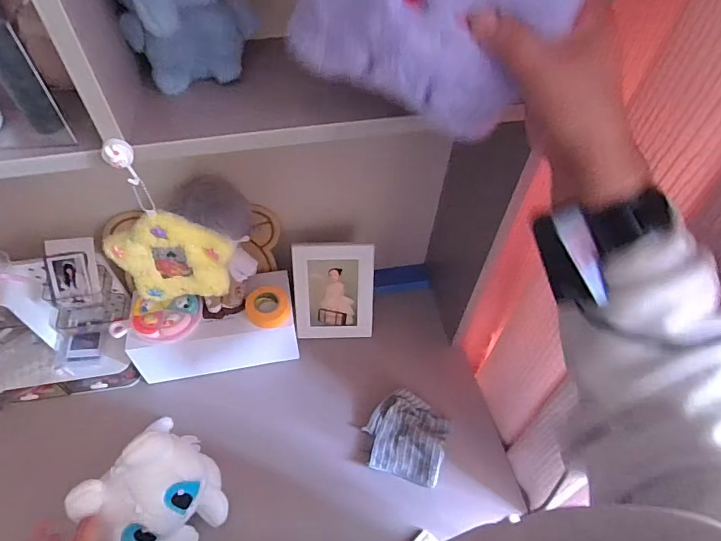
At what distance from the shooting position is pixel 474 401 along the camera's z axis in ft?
2.613

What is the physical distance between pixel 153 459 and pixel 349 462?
0.309m

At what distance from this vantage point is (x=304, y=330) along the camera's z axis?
82.2 cm

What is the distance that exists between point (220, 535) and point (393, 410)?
32.7 cm

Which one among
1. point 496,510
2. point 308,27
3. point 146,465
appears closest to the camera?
point 308,27

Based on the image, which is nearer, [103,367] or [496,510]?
[496,510]

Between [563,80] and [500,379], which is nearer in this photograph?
[563,80]

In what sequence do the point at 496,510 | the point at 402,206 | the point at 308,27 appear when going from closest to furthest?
1. the point at 308,27
2. the point at 496,510
3. the point at 402,206

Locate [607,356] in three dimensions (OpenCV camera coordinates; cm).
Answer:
(17.6, 6.3, 32.4)

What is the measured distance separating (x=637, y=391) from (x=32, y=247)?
86.7 cm

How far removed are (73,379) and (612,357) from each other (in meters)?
0.798

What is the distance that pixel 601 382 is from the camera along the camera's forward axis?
32.7 centimetres

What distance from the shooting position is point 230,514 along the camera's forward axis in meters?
0.629

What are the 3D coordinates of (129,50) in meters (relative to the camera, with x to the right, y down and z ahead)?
(-0.237, -0.223, 0.435)

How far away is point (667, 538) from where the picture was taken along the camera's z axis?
23.3 cm

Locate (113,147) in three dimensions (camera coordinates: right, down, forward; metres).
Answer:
(-0.226, -0.111, 0.382)

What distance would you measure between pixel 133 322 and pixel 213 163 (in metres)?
0.307

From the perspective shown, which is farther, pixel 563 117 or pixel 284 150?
pixel 284 150

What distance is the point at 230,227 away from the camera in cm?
62.3

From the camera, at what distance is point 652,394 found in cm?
30.9

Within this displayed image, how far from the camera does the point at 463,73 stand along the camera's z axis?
32.8 cm

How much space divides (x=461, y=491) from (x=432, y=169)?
1.724 feet

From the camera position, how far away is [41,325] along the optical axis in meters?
0.679
